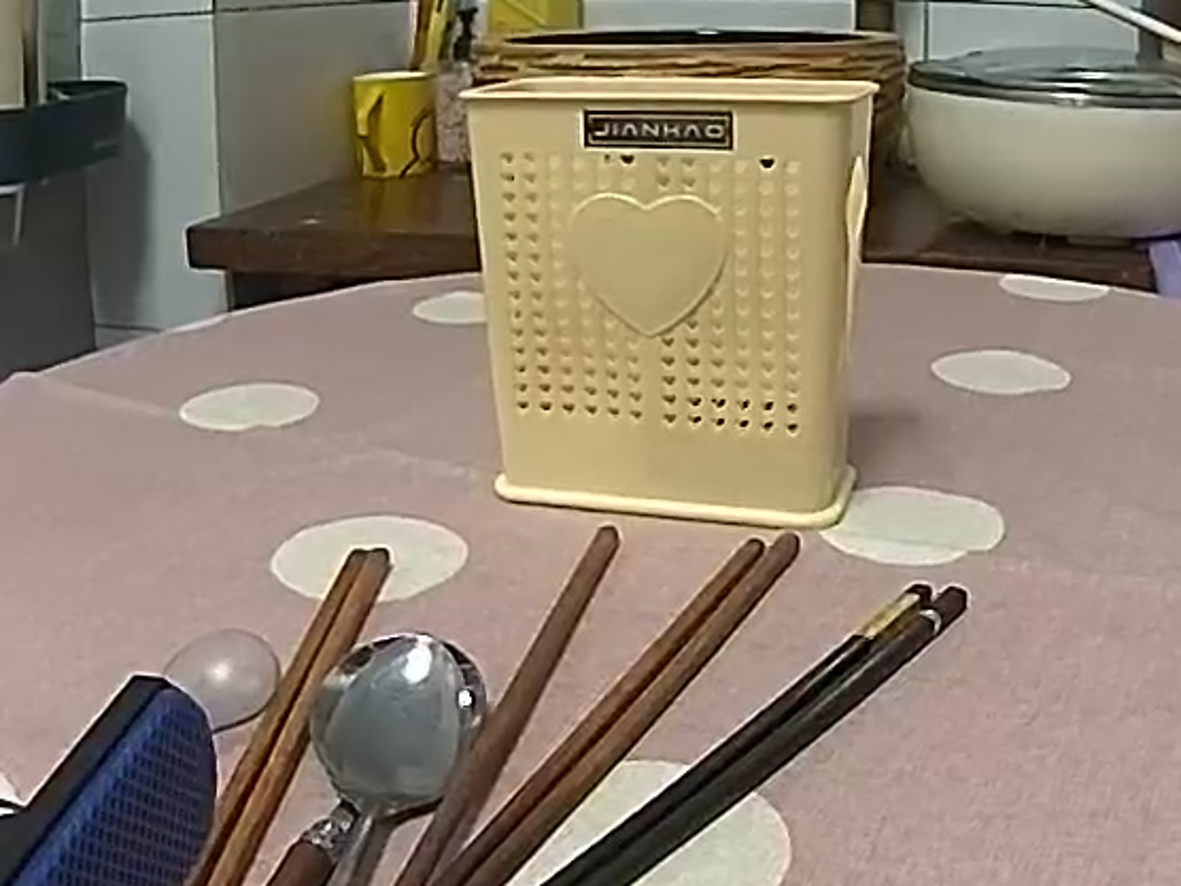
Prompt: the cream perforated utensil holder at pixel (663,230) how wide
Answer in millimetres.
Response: The true width of the cream perforated utensil holder at pixel (663,230) is 133 mm.

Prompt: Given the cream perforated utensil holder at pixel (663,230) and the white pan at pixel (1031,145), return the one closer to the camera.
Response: Depth-wise, of the cream perforated utensil holder at pixel (663,230) and the white pan at pixel (1031,145), the nearer is the cream perforated utensil holder.

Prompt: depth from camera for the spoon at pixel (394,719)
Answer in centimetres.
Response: The camera sees the spoon at pixel (394,719) at a depth of 30.4 cm.

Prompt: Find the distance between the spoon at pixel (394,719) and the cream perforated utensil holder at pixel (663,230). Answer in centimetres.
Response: The distance of the spoon at pixel (394,719) from the cream perforated utensil holder at pixel (663,230) is about 20.0 cm.

